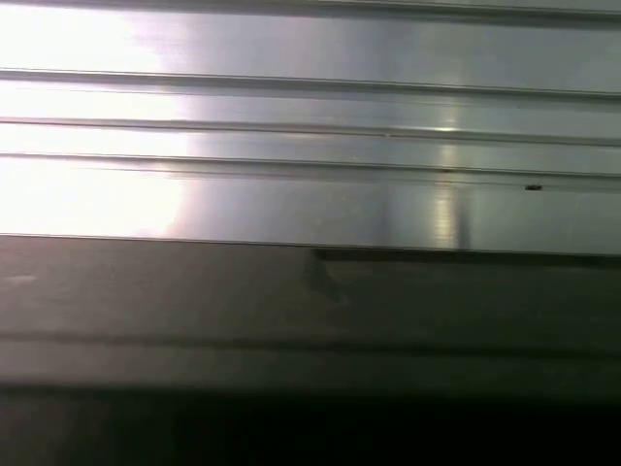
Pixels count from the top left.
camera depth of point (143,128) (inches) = 8
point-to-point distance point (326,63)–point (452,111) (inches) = 3
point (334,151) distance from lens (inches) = 8
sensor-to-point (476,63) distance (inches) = 7
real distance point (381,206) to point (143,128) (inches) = 5
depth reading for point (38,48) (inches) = 7
